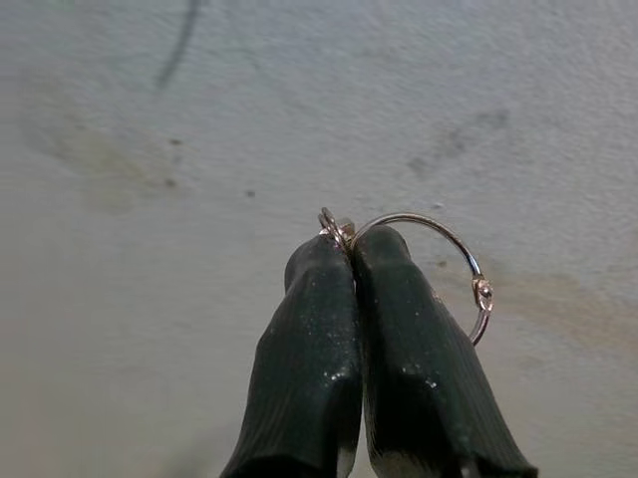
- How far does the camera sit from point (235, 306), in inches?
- Point (235, 306) sits about 10.5 inches away.
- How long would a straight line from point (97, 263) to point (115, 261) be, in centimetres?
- roughly 1.8 centimetres
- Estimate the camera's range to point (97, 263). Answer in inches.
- The camera is 11.5 inches from point (97, 263).
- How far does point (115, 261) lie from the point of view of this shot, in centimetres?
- Estimated at 28.6 centimetres.
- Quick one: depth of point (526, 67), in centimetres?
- Approximately 16.6 centimetres.
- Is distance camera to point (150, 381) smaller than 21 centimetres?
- no
